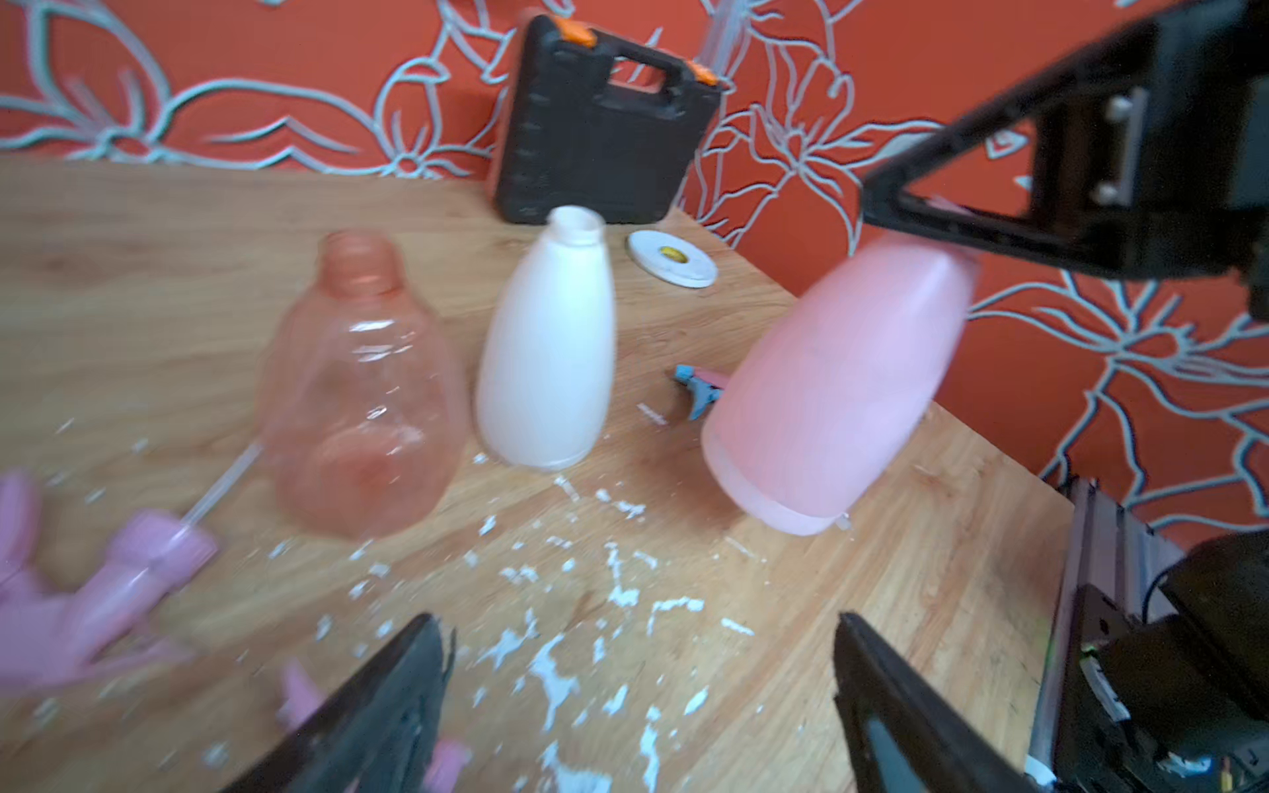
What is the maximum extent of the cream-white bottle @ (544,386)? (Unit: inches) Estimated 5.6 inches.
